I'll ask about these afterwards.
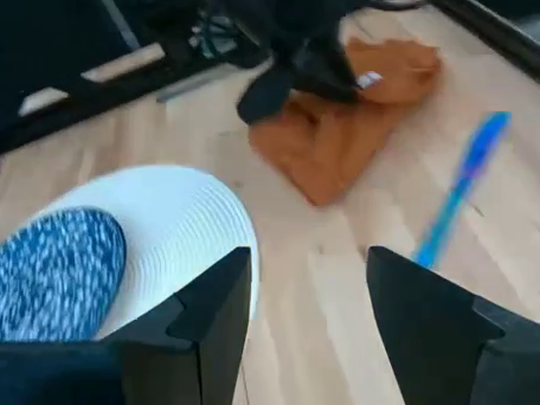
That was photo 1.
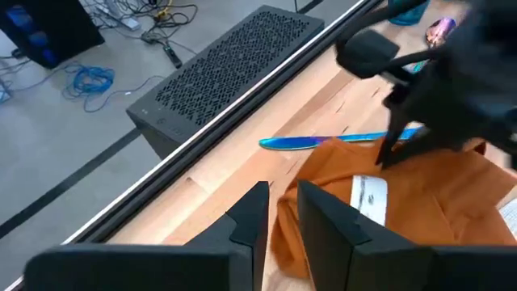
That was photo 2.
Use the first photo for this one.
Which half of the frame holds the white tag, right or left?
right
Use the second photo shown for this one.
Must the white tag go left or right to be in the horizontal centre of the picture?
left
